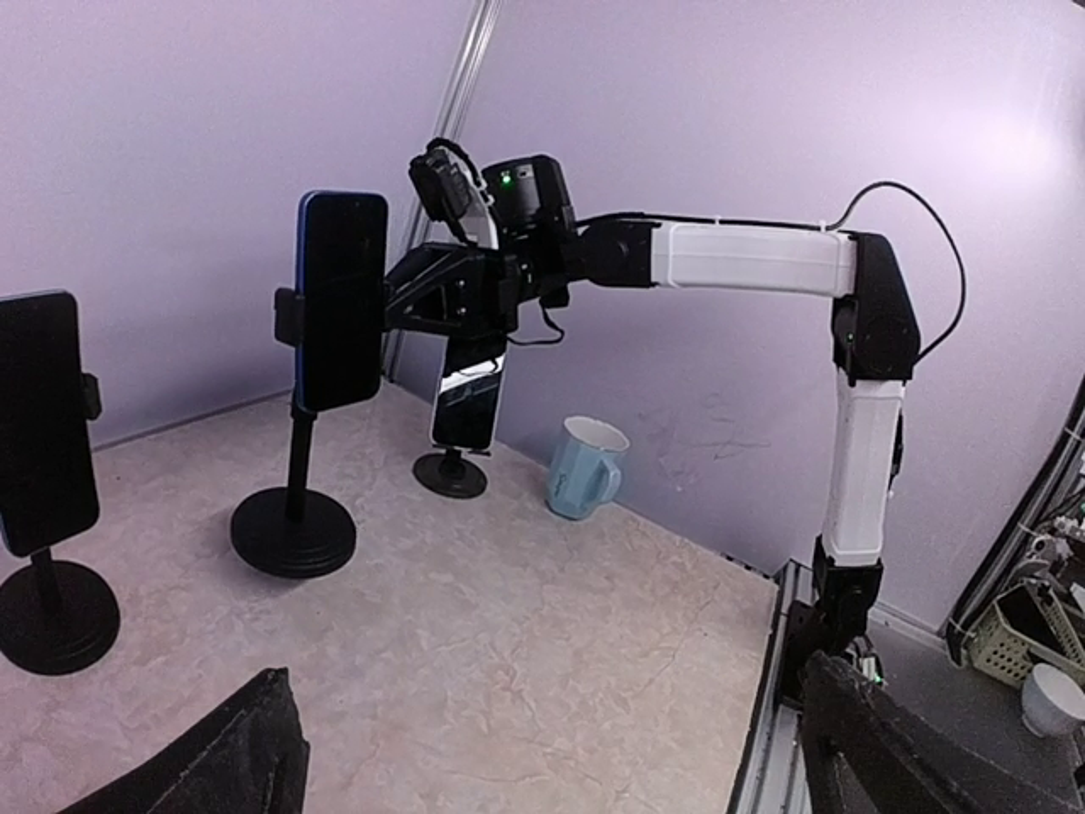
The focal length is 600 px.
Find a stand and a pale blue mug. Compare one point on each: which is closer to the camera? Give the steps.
Stand: pixel (58, 609), depth ~ 33.2 cm
Pale blue mug: pixel (585, 467), depth ~ 70.2 cm
Compare the depths: 33.2 < 70.2
Answer: stand
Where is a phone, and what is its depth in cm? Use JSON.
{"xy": [341, 224], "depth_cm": 35.5}
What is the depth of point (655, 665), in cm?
54.1
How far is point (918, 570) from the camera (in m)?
0.73
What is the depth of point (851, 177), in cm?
66.0
